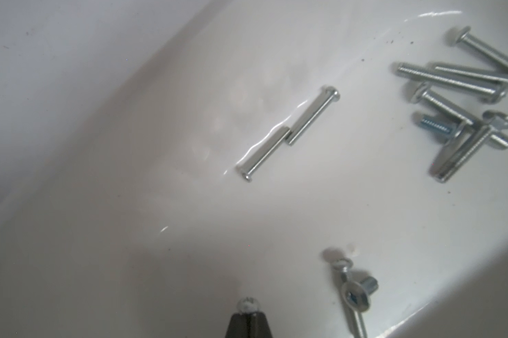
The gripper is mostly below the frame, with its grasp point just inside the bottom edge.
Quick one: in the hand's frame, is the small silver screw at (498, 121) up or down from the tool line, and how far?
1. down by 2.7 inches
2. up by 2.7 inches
2
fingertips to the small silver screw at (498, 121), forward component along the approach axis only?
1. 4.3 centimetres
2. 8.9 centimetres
1
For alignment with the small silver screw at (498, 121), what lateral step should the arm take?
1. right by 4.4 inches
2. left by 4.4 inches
1
